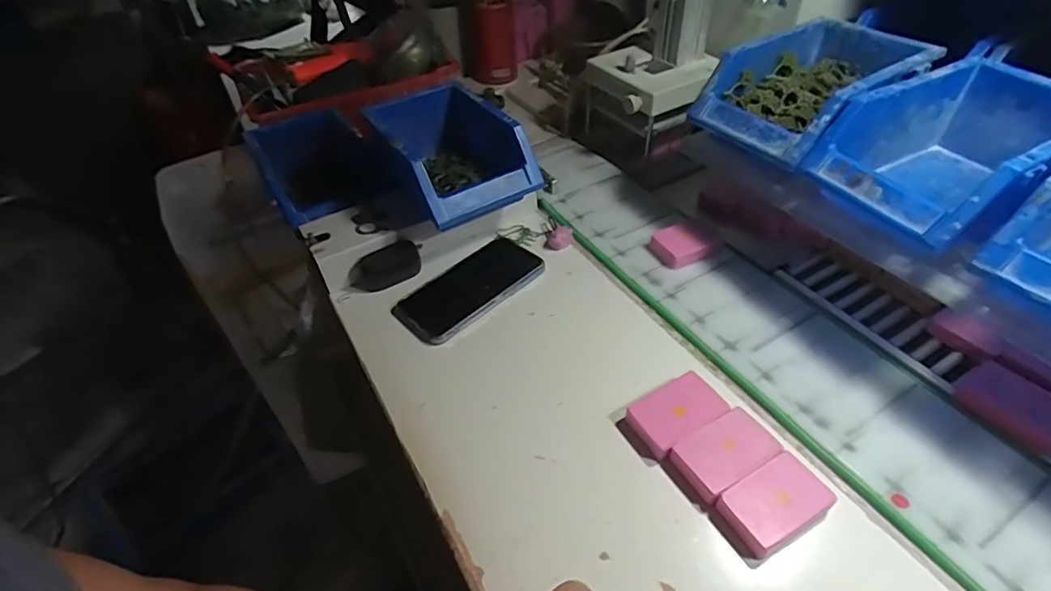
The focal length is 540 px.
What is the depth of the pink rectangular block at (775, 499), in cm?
36.4
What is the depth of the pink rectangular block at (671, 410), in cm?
42.0
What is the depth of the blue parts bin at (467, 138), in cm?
58.1
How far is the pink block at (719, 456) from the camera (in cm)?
39.1
